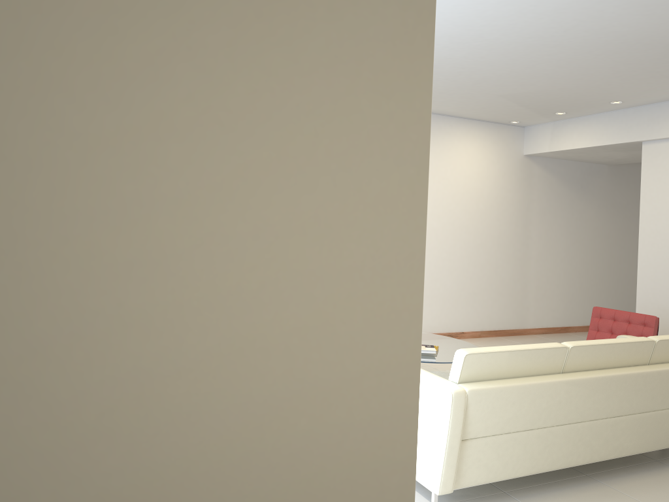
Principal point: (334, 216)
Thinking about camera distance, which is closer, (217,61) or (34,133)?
(34,133)

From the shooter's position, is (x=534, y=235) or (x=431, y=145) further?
(x=534, y=235)

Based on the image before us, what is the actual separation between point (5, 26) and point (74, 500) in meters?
0.67

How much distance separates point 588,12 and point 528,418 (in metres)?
2.88

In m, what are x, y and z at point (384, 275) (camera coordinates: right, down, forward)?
(0.09, 0.11, 1.05)

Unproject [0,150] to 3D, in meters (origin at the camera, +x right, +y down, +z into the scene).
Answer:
(-0.45, -0.09, 0.79)

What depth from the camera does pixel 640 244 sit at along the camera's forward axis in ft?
23.4

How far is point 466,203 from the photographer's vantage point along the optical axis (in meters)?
8.40

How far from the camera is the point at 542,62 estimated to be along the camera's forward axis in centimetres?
548

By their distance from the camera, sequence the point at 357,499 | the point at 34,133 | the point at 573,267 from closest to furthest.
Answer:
1. the point at 34,133
2. the point at 357,499
3. the point at 573,267

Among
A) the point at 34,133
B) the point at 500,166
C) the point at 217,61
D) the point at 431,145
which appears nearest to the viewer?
the point at 34,133

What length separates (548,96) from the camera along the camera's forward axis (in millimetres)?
6832

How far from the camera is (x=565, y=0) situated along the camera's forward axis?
13.1 ft

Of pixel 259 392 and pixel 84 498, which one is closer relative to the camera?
pixel 84 498

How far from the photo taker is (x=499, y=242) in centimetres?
867

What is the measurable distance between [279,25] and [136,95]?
0.87 feet

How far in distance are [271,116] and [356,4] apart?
26cm

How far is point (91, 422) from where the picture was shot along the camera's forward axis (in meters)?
0.84

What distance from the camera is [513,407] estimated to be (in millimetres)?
3219

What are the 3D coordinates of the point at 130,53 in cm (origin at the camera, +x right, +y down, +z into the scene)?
(-30, -24, 86)

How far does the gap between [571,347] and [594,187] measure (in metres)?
6.85

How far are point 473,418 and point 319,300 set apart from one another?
2.43m

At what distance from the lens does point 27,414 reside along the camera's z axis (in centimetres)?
80
